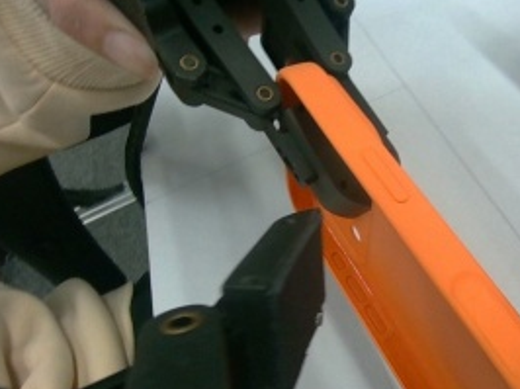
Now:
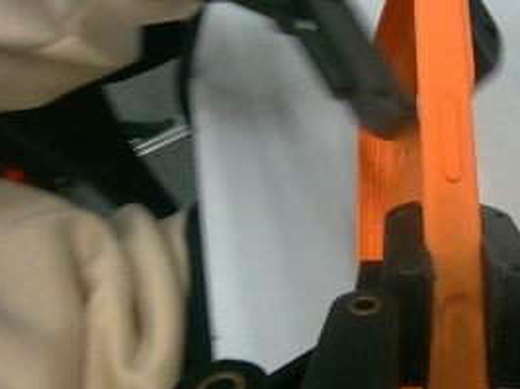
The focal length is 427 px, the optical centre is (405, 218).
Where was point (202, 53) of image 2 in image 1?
[154, 130]
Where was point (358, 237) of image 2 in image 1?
hidden
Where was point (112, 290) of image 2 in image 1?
[47, 374]
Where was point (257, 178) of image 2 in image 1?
[209, 249]
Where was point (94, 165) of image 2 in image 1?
[33, 239]
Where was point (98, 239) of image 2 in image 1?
[33, 320]
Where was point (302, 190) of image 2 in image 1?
hidden
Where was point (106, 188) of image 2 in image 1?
[45, 263]
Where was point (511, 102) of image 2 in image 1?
[451, 169]
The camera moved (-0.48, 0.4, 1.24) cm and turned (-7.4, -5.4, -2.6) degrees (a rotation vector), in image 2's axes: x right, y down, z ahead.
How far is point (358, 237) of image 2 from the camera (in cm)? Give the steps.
Match in image 1: hidden, so can't triangulate
Depth ≈ 21.4 cm
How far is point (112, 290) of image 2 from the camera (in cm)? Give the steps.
Match in image 1: (47, 374)
Lens distortion: small
Without the rotation = (47, 374) rotated by (7.4, 5.4, 2.6) degrees = (116, 292)
Parallax in x = 116 − 112 = 4 px, too small to triangulate
Depth ≈ 31.6 cm
